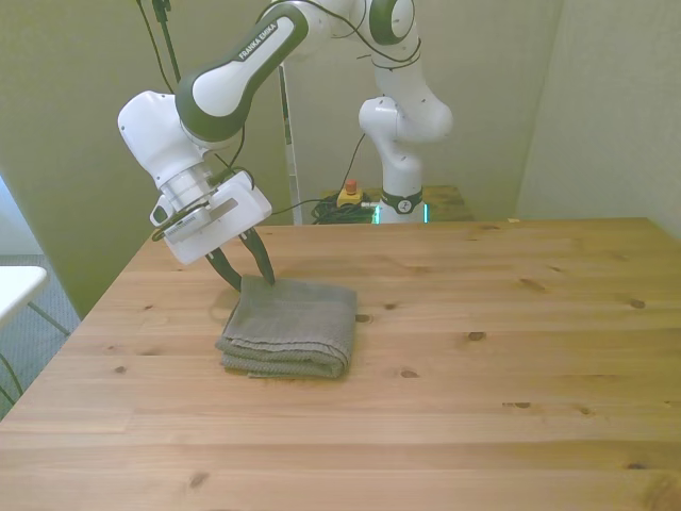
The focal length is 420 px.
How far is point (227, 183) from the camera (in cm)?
63.5
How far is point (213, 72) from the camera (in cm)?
56.8
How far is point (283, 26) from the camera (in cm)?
62.5
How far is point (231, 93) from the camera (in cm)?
57.3
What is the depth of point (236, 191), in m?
0.635
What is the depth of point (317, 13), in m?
0.685
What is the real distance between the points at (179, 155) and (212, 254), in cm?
16.9
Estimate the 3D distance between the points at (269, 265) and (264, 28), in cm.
35.8
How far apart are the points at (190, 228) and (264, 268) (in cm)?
13.8
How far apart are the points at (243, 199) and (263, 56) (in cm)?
20.7
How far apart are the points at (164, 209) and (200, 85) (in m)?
0.208
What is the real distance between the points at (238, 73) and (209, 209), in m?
0.208
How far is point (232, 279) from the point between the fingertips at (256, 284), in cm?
4.4
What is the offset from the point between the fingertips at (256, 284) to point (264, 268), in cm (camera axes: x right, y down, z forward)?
1.9, -2.8, -3.2
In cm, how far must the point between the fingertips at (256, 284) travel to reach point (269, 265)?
4.8
